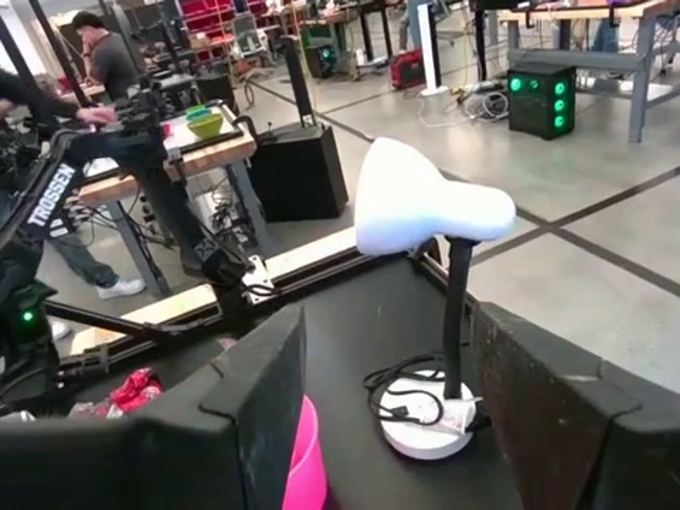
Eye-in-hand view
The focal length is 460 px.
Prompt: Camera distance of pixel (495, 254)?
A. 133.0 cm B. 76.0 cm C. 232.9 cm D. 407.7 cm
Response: C.

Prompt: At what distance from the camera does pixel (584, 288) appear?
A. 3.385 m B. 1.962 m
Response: B.

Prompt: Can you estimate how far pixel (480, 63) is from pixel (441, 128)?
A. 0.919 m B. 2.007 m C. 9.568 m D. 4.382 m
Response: A.

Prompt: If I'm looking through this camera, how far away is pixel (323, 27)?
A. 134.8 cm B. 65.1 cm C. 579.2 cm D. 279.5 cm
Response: C.

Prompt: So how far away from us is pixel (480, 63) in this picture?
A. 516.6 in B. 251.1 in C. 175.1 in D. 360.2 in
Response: C.

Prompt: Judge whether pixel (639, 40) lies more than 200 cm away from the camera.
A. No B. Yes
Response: B.

